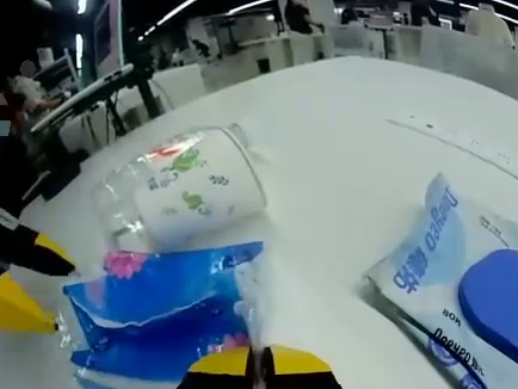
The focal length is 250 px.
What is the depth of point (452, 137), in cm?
23.0
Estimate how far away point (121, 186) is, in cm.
19.5
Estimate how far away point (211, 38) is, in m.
3.897
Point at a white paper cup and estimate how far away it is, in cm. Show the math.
Location: (204, 186)
Endpoints: (139, 212), (249, 161)
Span in the image = √((249 - 139)² + (212 - 161)²) = 121 px
True span ≈ 8.1 cm
Distance from the camera = focal length × true span / span in the image = 250 × 8.1 / 121 = 16.7 cm
